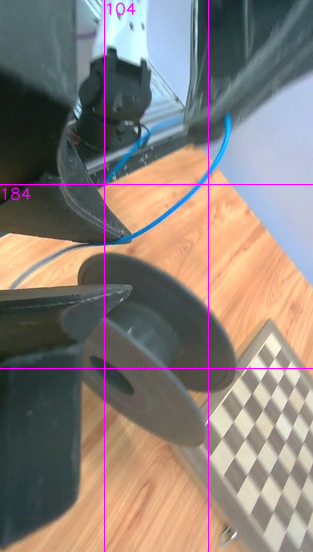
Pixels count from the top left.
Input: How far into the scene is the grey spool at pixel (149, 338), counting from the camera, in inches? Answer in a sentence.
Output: As far as I can tell, the grey spool at pixel (149, 338) is 10.1 inches from the camera.
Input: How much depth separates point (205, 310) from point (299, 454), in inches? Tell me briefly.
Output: The extra depth of point (299, 454) over point (205, 310) is 8.3 inches.
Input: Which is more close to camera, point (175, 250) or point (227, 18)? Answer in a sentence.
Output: In the comparison between point (175, 250) and point (227, 18), the closer to the camera is point (227, 18).
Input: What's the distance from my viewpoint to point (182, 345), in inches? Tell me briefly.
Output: The camera is separated from point (182, 345) by 10.6 inches.
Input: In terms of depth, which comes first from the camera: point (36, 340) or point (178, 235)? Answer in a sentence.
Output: The nearer to the camera, of point (36, 340) and point (178, 235), is point (36, 340).
